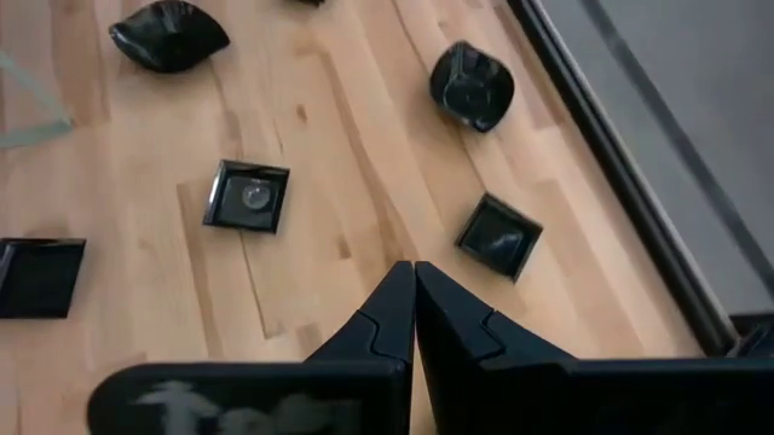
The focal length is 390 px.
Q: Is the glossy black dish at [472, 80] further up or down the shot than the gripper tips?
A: Up
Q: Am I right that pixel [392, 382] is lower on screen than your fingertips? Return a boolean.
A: True
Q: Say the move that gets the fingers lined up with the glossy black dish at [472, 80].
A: 3.0 in to the right; 1.7 in up
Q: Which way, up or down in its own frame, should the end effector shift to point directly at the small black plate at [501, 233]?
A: Down
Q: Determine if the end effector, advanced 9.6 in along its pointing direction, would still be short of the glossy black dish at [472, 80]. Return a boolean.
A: True
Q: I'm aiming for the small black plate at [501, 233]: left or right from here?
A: Right
